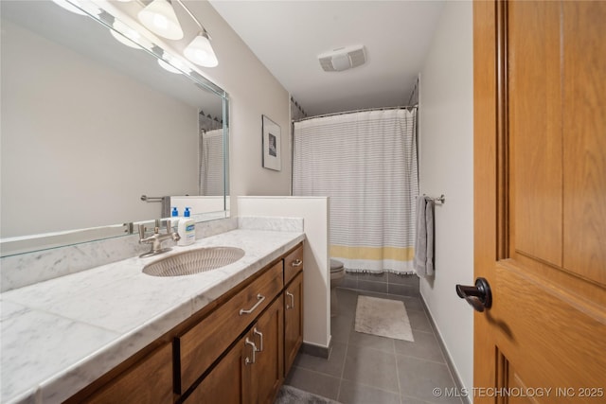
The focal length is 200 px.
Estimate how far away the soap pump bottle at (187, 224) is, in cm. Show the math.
Edges: (186, 207), (186, 245)
Real size: about 19.4 cm
Apparent size = 245 - 207 = 38 px
Depth = focal length * real size / apparent size = 200 * 19.4 / 38 = 102.1 cm
